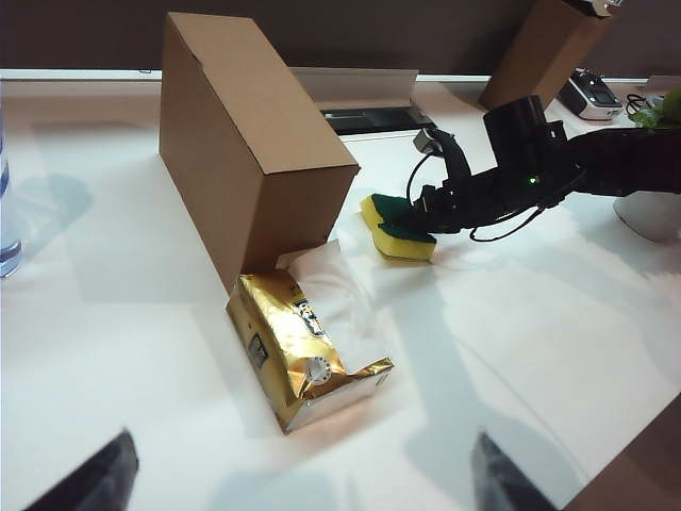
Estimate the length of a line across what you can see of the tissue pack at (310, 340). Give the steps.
Physical size: about 13.7 cm
Edges: (279, 271), (341, 407)
Size in the image = sqrt((341 - 279)^2 + (407 - 271)^2) = 149 px
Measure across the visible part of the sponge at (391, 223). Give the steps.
Physical size: about 10.2 cm
Edges: (371, 195), (417, 259)
Size in the image = sqrt((417 - 371)^2 + (259 - 195)^2) = 79 px
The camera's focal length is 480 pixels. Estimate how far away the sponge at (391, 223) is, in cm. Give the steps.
Distance from the camera = focal length * physical size / size in the image = 480 * 10.2 / 79 = 62.0 cm
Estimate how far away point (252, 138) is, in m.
0.386
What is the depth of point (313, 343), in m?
0.411
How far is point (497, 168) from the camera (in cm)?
55.0
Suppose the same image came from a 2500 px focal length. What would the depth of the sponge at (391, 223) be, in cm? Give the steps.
Distance from the camera = focal length * physical size / size in the image = 2500 * 10.2 / 79 = 322.8 cm
